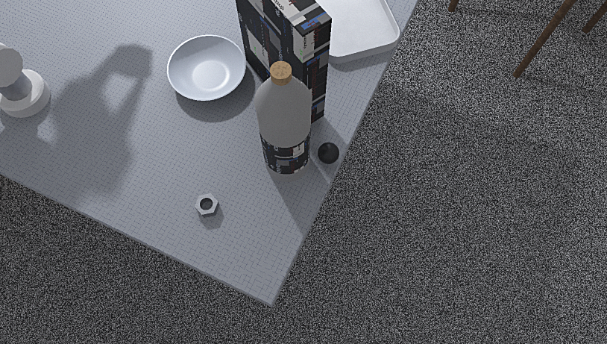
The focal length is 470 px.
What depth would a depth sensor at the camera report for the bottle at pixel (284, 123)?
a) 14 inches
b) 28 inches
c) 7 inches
b
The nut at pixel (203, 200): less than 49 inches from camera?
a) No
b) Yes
b
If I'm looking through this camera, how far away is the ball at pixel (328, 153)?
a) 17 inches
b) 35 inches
b
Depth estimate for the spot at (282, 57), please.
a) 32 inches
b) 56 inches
a
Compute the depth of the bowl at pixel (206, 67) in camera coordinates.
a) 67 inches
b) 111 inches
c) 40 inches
c
